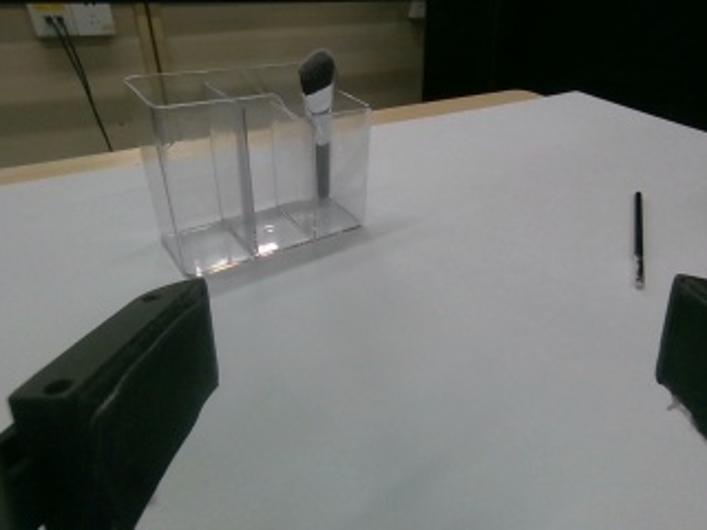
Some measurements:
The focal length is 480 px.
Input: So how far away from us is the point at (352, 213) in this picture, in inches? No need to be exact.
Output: about 13 in
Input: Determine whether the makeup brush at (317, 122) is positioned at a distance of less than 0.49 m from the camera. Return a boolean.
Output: true
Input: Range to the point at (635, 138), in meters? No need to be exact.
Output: about 0.53 m
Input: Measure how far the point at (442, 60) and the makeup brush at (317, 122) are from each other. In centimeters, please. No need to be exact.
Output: about 131 cm
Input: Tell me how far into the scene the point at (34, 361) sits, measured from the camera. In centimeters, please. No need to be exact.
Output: about 23 cm
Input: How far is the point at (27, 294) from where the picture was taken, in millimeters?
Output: about 274 mm
